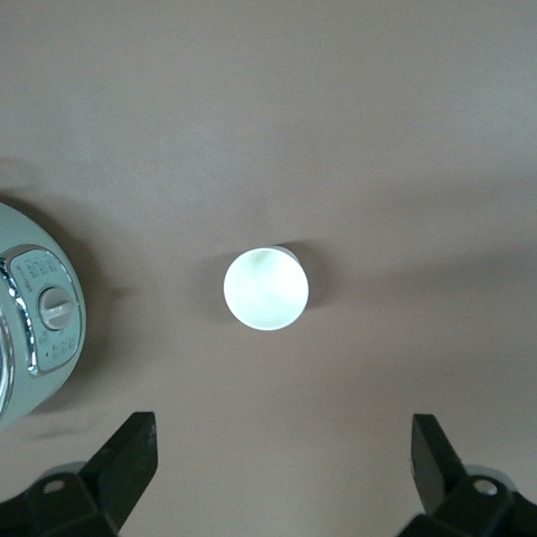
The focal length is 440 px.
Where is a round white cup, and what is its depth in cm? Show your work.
Pixel: (266, 280)
Edge pixels: (226, 302), (306, 275)
Apparent span = √((306 − 226)² + (302 − 275)²) = 84 px
Actual span ≈ 8.6 cm
Distance from the camera = focal length × actual span / apparent span = 440 × 8.6 / 84 = 45.0 cm
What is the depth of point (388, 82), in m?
0.433
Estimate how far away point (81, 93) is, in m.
0.442
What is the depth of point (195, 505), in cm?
54.7
